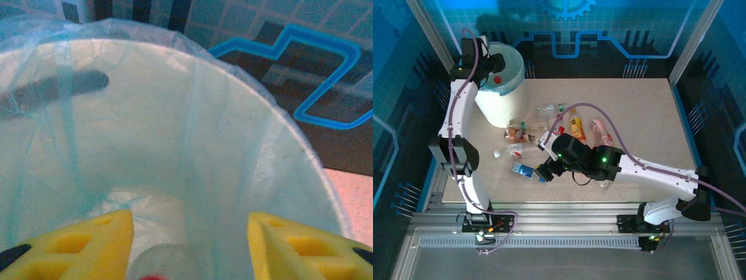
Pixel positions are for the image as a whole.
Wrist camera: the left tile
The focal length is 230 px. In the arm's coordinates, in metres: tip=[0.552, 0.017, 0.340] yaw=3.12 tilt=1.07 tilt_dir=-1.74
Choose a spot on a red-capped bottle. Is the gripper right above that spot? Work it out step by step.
Red-capped bottle: pixel (158, 259)
Spot straight below the gripper: (137, 266)
Offset right in the picture ≈ 0.029 m
Offset up in the picture ≈ 0.011 m
Picture right, in the arm's axes = (cos(yaw), sin(yaw)) = (cos(3.12), sin(3.12)) = (-1.000, 0.022)
Picture up, in the arm's axes = (-sin(yaw), cos(yaw)) = (-0.022, -1.000)
Move = offset right × picture right + offset up × picture up = 0.029 × (-1.000, 0.022) + 0.011 × (-0.022, -1.000) = (-0.029, -0.010) m
Target = tip + move = (0.552, 0.017) + (-0.029, -0.010) = (0.523, 0.007) m
Length of the move = √((-0.029)² + (-0.010)²) = 0.031 m
Lined up (within 0.02 m)? 0.031 ≥ 0.02, so no
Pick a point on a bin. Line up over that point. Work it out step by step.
Bin: pixel (233, 146)
Spot straight below the gripper: (137, 266)
Offset right in the picture ≈ 0.062 m
Offset up in the picture ≈ 0.089 m
Picture right, in the arm's axes = (cos(yaw), sin(yaw)) = (cos(3.12), sin(3.12)) = (-1.000, 0.022)
Picture up, in the arm's axes = (-sin(yaw), cos(yaw)) = (-0.022, -1.000)
Move = offset right × picture right + offset up × picture up = 0.062 × (-1.000, 0.022) + 0.089 × (-0.022, -1.000) = (-0.064, -0.088) m
Target = tip + move = (0.552, 0.017) + (-0.064, -0.088) = (0.488, -0.071) m
Length of the move = √((-0.064)² + (-0.088)²) = 0.109 m
Lined up already (within 0.02 m)? 0.109 ≥ 0.02, so no
